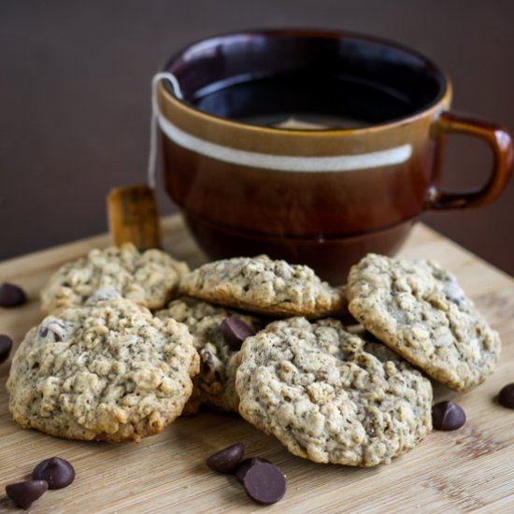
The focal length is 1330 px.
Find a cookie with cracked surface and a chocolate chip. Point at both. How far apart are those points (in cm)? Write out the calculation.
Cookie with cracked surface: at (331, 394), depth ≈ 38.7 cm
Chocolate chip: at (264, 483), depth ≈ 37.9 cm
Gap in the image plane ≈ 3.1 cm
Depth gap = 38.7 - 37.9 = 0.8 cm
Distance = sqrt(gap in the image plane^2 + depth gap^2) = sqrt(3.1^2 + 0.8^2) = 3.2 cm
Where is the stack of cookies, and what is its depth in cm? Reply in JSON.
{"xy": [250, 349], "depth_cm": 39.8}
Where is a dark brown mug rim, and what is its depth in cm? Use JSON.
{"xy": [315, 34], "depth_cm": 50.6}
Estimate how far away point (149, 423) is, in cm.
38.7
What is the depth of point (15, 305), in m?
0.467
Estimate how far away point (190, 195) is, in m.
0.467
